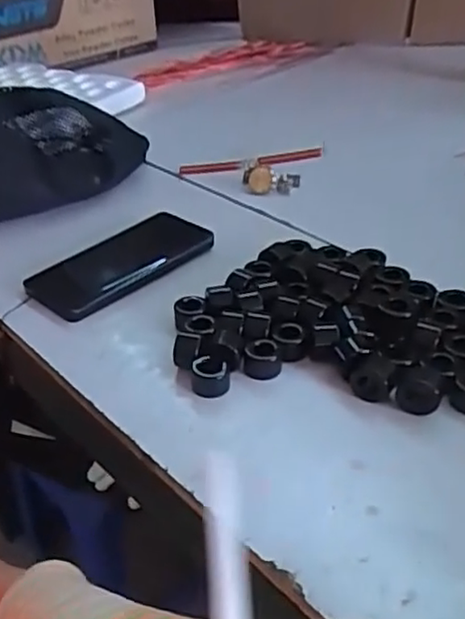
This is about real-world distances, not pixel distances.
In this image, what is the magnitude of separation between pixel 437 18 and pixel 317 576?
98.7cm

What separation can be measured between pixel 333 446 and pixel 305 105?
2.137ft

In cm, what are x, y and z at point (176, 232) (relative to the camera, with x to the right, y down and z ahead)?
(-5.4, -7.0, 62.0)

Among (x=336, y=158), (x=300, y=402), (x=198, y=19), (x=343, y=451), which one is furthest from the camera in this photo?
(x=198, y=19)

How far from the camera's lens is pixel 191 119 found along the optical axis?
987 mm

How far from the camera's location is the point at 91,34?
121.8cm

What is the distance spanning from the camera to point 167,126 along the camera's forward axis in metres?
1.00

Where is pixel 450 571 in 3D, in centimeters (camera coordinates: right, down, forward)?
(11.0, 13.3, 32.1)

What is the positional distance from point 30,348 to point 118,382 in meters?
0.10

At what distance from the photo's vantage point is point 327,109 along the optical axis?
940 mm

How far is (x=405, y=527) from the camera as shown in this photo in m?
0.34

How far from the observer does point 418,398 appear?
420 millimetres

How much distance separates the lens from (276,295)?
1.659 feet

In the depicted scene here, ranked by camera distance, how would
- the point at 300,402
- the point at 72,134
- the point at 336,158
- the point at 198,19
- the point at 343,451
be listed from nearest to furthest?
the point at 343,451
the point at 300,402
the point at 72,134
the point at 336,158
the point at 198,19

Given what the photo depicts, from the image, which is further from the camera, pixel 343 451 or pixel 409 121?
pixel 409 121

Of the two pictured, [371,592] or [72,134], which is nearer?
[371,592]

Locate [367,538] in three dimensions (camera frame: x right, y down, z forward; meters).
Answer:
(0.072, 0.123, 0.337)

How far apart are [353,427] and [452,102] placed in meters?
0.62

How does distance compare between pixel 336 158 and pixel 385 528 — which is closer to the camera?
pixel 385 528

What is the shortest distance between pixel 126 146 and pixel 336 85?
1.224ft

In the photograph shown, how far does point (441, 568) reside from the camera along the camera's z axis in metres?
0.32

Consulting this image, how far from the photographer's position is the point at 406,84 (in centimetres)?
97.7

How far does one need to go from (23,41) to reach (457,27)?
69.3 cm
